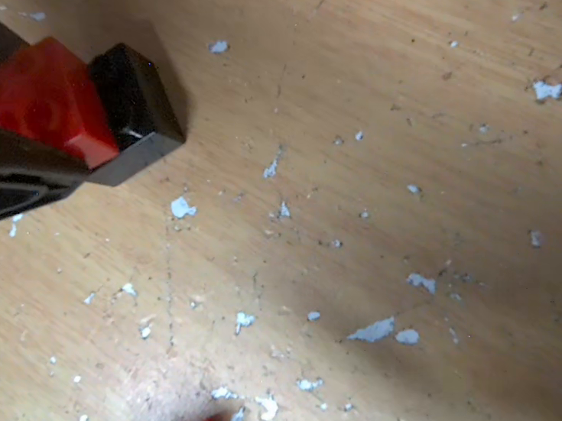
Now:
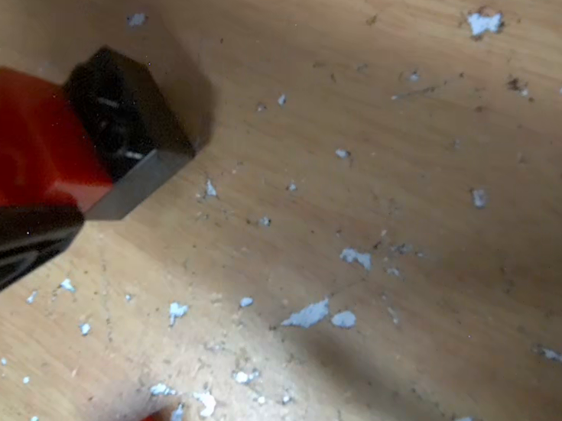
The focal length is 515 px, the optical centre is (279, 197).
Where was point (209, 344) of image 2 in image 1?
[274, 352]
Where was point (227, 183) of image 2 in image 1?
[301, 206]
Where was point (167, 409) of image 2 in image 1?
[227, 412]
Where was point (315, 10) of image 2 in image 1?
[395, 60]
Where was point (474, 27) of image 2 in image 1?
[538, 92]
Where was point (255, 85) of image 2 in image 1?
[333, 120]
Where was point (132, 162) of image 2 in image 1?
moved
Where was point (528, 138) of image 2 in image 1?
out of view
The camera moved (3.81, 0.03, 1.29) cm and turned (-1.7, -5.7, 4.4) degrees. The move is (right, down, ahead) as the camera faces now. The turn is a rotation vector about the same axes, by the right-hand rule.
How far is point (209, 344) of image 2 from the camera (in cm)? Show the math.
In image 1: (274, 352)
Lens distortion: small, but non-square pixels can throw off triangulation
Depth by eye ≈ 14.9 cm
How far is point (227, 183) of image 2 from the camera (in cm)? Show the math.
In image 1: (301, 206)
Lens distortion: small
Without the rotation = (301, 206) rotated by (1.7, 5.7, -4.4) degrees = (353, 187)
Parallax in x = 353 − 227 = 126 px
Pixels from centre = 353 − 279 = 74 px
Depth = (focal length × move right − pixels from centre × move ahead) ÷ parallax = (515 × 3.81 − 74 × 1.29) ÷ 126 = (1962.15 − 95.46) ÷ 126 = 1866.69 ÷ 126 = 14.8 cm
